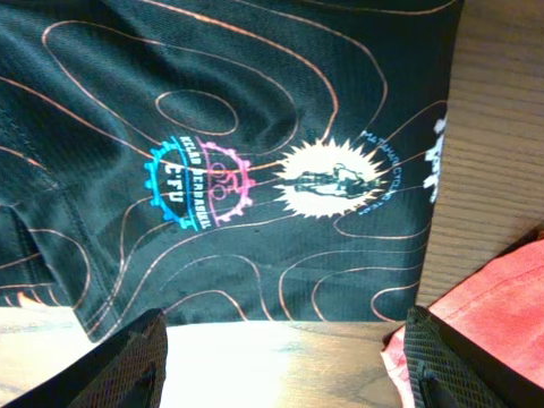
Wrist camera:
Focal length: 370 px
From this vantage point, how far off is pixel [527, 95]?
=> 5.6 in.
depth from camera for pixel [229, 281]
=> 7.3 in.
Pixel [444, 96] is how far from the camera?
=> 5.6 in.
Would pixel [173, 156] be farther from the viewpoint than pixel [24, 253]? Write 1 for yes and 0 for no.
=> 0
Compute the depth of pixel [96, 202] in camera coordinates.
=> 6.5 in.
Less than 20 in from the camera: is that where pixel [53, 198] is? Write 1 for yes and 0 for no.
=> 1
